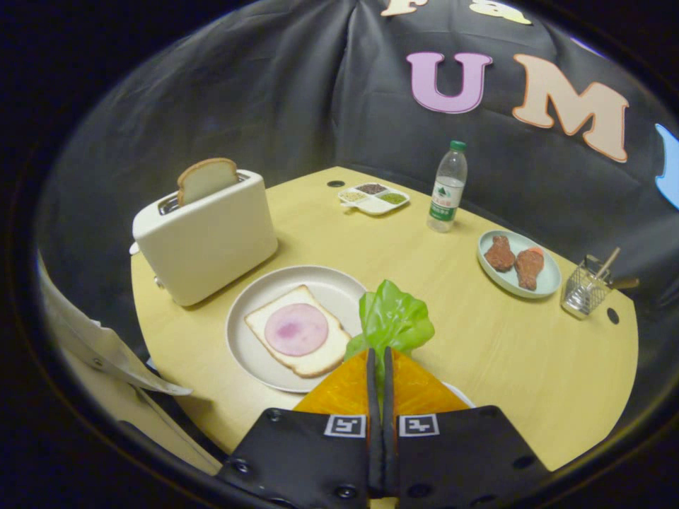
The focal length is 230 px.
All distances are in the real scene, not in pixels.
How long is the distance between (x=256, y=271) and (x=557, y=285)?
571 millimetres

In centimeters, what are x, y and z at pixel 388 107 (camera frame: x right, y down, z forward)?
(14.7, -63.6, 68.6)

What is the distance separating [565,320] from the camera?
0.257 meters

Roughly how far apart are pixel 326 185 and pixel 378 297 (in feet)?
2.009

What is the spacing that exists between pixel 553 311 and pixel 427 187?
64.8 cm

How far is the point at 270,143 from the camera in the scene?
816 millimetres

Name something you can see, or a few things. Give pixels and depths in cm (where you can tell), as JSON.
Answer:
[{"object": "water bottle", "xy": [447, 186]}, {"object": "sleeve", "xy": [101, 346]}, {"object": "bluish plate", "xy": [547, 283], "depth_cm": 32.4}, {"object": "round pale plate", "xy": [258, 300], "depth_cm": 32.9}, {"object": "cream toaster", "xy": [207, 237], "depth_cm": 29.3}, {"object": "wire holder", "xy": [584, 288]}]

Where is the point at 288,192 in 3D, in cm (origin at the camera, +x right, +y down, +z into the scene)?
(-15.9, -21.3, 67.2)

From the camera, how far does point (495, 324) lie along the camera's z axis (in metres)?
0.291

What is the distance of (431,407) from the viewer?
70mm

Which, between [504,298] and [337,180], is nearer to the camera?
[504,298]

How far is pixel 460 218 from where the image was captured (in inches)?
21.22

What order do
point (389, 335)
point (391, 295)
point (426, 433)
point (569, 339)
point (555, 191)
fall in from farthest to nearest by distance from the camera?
point (555, 191), point (569, 339), point (391, 295), point (389, 335), point (426, 433)

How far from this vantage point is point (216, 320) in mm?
319

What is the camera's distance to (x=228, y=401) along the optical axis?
21.7cm

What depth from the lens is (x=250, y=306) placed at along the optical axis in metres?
0.316

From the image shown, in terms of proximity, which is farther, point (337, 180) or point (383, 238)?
point (337, 180)

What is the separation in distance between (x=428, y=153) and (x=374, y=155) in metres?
0.232
